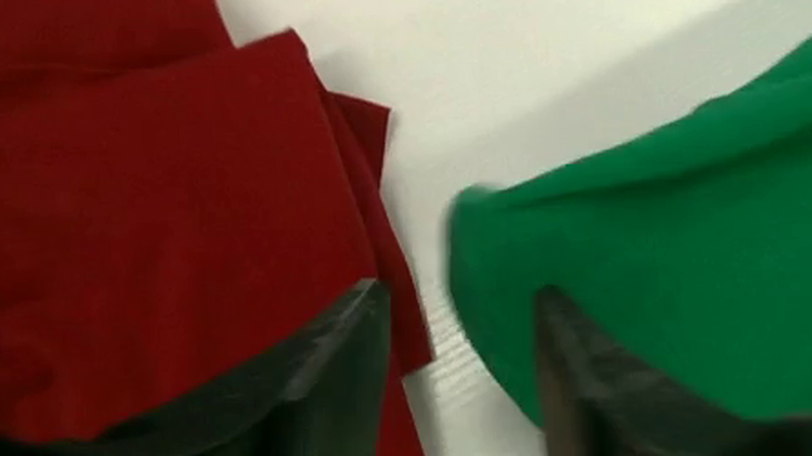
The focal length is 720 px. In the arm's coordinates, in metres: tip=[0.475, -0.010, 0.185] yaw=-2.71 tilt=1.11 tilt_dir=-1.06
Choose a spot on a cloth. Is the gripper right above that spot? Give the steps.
Cloth: at (135, 197)
Going straight down, the gripper lands at: (522, 336)
Offset right in the picture ≈ -0.126 m
Offset up in the picture ≈ 0.044 m
Picture right, in the arm's axes = (cos(yaw), sin(yaw)) = (cos(-2.71), sin(-2.71)) = (-0.908, -0.418)
Picture up, in the arm's axes = (-sin(yaw), cos(yaw)) = (0.418, -0.908)
Move = offset right × picture right + offset up × picture up = -0.126 × (-0.908, -0.418) + 0.044 × (0.418, -0.908) = (0.133, 0.013) m
New position = tip + move = (0.475, -0.010) + (0.133, 0.013) = (0.608, 0.003) m
Length of the move = √(0.133² + 0.013²) = 0.134 m
Lined up (within 0.02 m)? 0.134 ≥ 0.02, so no
